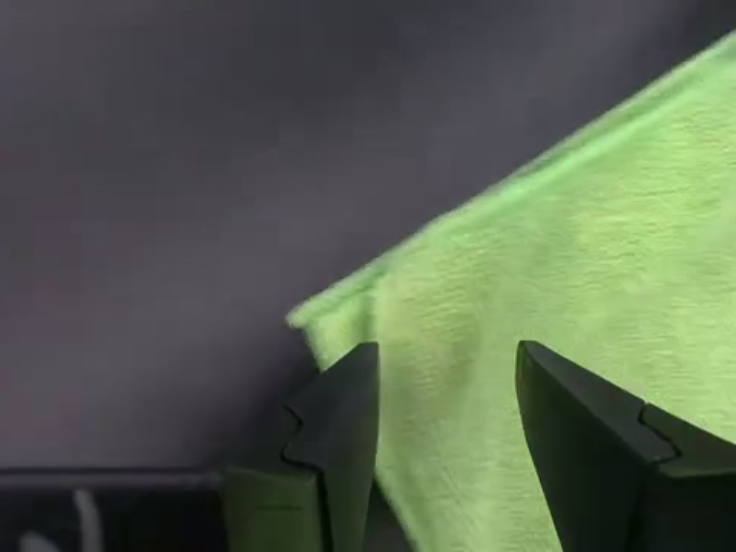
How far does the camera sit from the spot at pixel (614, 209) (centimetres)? 13.7 cm.
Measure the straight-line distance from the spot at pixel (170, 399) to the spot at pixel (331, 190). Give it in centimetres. 6.9 cm.
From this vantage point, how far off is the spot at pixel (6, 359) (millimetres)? 129 mm.
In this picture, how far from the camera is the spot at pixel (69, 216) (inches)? 5.3 in.
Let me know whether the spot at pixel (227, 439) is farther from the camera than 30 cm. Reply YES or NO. NO.
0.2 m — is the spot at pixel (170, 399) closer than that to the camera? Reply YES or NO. YES.
